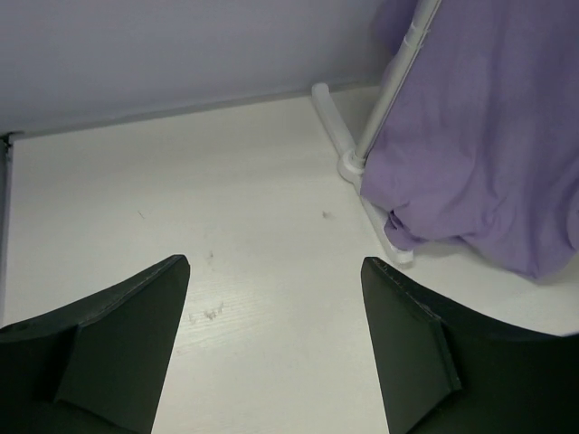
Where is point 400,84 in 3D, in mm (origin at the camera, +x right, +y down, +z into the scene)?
(142, -172, 437)

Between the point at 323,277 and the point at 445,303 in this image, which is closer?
the point at 445,303

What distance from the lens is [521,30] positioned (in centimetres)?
41.3

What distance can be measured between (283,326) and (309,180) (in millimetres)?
247

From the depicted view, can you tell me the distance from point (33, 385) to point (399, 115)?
0.528 metres

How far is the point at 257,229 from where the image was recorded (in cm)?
55.6

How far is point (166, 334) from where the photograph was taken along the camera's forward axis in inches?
4.89

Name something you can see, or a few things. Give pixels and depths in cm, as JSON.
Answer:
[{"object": "shirt", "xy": [479, 136], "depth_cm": 49.5}]

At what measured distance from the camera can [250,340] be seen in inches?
18.96

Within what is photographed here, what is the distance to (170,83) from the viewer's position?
2.016 feet

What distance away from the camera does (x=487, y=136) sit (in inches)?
19.35

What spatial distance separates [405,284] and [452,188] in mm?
453

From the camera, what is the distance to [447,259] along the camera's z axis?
0.556 meters

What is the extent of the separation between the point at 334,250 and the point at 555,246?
0.321m

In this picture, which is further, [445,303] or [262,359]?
[262,359]

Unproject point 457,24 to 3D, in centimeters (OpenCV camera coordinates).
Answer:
(21.1, -24.4, 43.2)

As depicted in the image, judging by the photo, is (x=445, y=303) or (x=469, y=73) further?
(x=469, y=73)

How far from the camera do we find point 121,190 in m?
0.570
